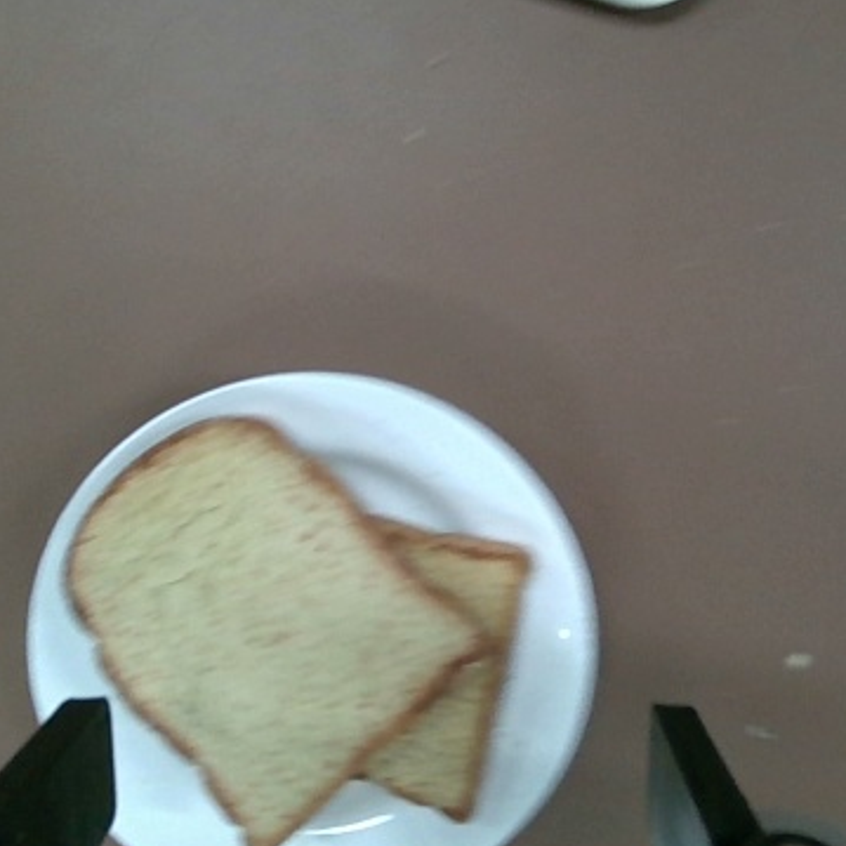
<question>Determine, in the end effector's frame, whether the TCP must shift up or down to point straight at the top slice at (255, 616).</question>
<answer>down</answer>
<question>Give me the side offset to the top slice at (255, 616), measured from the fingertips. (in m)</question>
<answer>left 0.060 m</answer>
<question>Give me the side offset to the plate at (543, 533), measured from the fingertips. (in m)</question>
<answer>right 0.051 m</answer>
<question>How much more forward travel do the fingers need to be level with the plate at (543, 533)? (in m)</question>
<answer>0.204 m</answer>
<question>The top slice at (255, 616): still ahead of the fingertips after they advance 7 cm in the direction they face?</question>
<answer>yes</answer>
